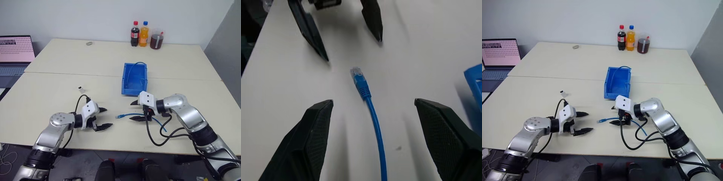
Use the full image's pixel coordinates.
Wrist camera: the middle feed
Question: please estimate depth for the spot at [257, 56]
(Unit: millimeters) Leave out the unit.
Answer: 184

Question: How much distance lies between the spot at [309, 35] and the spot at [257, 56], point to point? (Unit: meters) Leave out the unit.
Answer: 0.080

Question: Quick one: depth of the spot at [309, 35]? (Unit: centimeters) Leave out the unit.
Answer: 15.9

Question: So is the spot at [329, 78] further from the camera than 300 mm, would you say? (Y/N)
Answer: N

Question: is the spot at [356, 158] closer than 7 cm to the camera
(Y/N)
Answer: N

